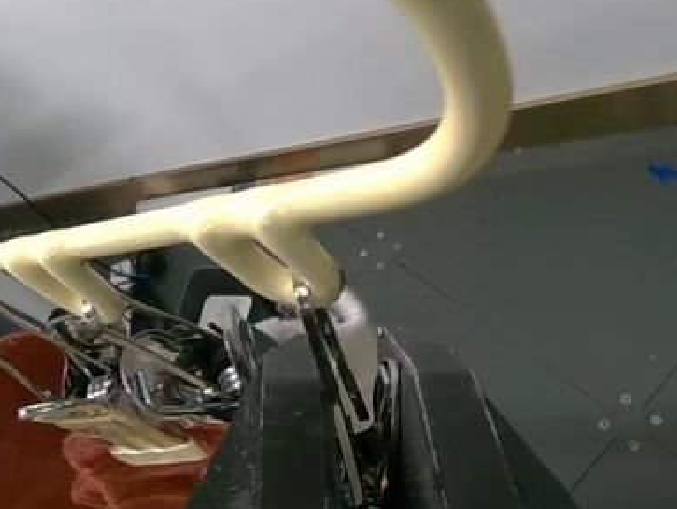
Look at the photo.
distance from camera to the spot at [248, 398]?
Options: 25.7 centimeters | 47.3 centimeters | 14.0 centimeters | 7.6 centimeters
7.6 centimeters
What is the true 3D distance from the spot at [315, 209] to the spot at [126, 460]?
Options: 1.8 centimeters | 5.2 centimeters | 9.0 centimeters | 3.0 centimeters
9.0 centimeters
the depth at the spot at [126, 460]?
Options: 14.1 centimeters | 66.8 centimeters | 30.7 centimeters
14.1 centimeters
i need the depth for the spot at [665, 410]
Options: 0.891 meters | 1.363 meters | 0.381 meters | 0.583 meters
0.891 meters
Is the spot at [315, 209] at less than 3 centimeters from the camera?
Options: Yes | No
No
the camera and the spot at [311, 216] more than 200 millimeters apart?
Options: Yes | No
No
